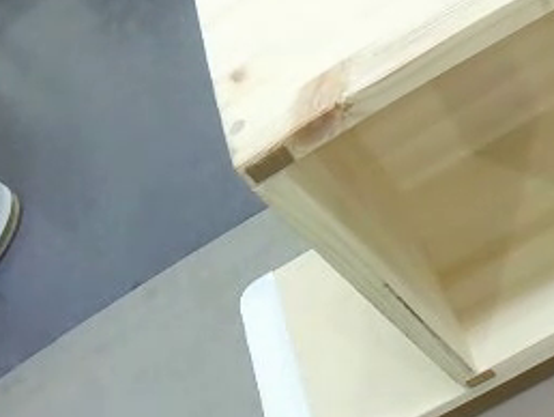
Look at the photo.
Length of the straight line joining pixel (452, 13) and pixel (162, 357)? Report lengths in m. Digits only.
1.82
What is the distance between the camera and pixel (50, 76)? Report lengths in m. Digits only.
3.35
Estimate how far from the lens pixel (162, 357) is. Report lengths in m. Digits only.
2.03
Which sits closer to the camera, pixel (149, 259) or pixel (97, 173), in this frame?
pixel (149, 259)
